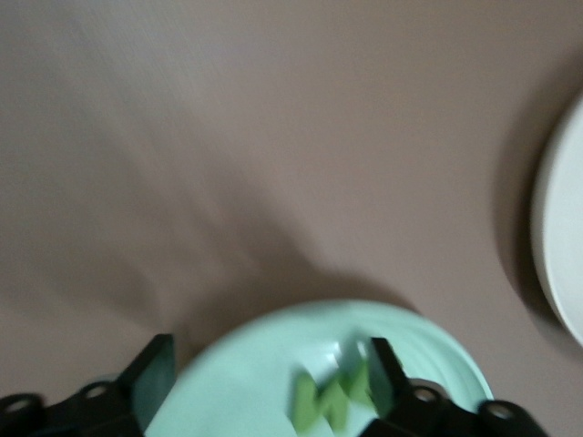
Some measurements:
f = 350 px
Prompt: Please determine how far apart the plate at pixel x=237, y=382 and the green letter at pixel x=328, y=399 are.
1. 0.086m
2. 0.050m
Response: 2. 0.050m

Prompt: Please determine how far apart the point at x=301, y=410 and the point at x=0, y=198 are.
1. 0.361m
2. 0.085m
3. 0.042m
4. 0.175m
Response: 4. 0.175m

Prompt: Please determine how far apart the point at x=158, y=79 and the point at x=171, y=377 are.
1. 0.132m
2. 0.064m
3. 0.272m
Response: 1. 0.132m

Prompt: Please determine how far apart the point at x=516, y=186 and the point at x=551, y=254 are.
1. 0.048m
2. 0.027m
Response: 1. 0.048m

